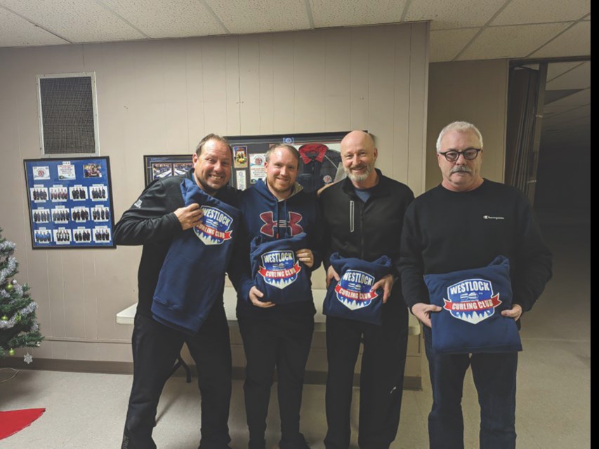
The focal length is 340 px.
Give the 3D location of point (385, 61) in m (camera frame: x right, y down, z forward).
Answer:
(0.66, -1.25, 2.64)

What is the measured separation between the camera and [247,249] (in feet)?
6.21

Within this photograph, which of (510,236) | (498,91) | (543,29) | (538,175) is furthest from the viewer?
(538,175)

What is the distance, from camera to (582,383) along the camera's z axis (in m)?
2.87

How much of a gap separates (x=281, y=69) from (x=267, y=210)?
1.46 meters

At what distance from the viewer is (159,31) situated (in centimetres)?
264

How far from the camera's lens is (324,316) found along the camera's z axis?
2.28 metres

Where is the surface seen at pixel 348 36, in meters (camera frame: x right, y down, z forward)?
(0.38, -1.45, 2.65)

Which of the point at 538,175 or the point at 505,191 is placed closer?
the point at 505,191

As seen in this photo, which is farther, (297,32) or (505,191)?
(297,32)

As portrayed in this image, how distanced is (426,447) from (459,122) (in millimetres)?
1919

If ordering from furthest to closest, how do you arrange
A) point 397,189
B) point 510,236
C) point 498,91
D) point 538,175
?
point 538,175
point 498,91
point 397,189
point 510,236

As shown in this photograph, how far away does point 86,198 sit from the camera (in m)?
2.98

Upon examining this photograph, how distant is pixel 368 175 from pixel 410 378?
1.88 meters

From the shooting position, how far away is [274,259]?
1.76 m

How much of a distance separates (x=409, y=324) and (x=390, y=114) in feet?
5.15

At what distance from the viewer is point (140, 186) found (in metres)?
2.94

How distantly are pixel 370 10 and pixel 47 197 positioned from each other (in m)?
3.06

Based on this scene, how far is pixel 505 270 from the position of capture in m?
1.52

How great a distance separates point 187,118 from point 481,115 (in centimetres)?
284

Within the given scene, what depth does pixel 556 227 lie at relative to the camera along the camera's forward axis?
1175 cm

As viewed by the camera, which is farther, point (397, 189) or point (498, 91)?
point (498, 91)

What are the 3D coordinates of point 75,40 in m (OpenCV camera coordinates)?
(-1.85, -1.52, 2.79)
